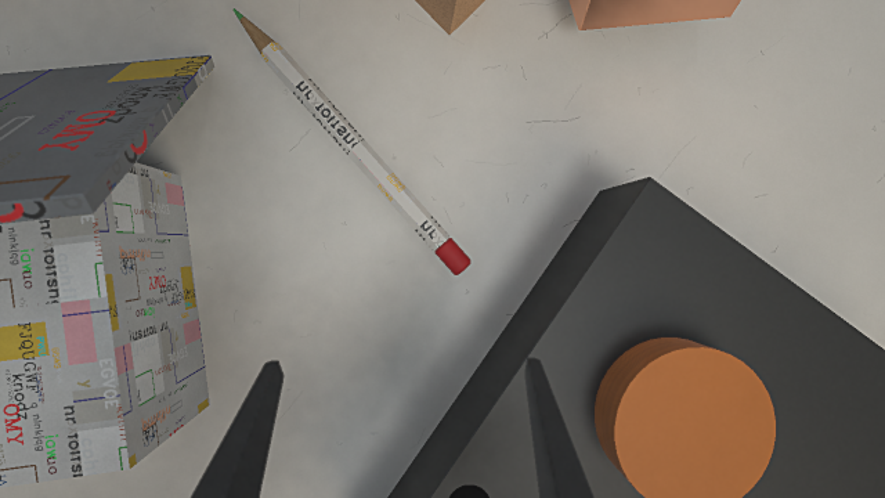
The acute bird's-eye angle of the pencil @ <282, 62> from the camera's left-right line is 48°.
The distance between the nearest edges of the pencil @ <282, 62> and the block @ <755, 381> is 30 mm.
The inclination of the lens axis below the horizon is 86°.
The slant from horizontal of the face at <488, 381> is 90°.
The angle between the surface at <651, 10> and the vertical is 25°.
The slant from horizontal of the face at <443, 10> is 90°.
